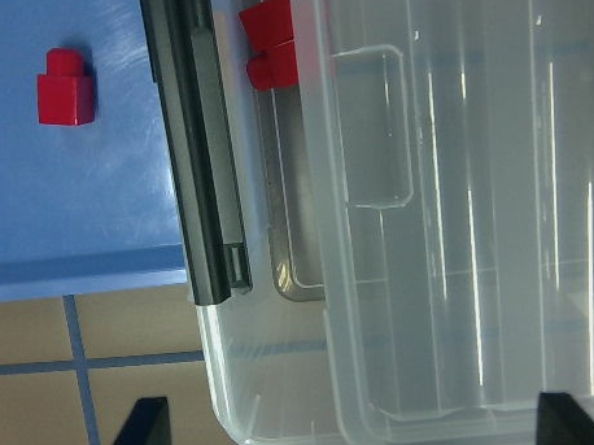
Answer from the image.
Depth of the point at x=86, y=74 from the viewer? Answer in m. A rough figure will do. About 0.48 meters.
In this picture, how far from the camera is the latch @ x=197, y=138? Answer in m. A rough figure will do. About 0.31 meters.
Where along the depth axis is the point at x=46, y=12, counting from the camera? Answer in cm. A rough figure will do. About 46 centimeters.
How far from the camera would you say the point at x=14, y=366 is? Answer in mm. About 550 millimeters.
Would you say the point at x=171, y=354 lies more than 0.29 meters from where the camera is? Yes.
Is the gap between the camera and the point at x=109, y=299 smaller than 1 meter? Yes.
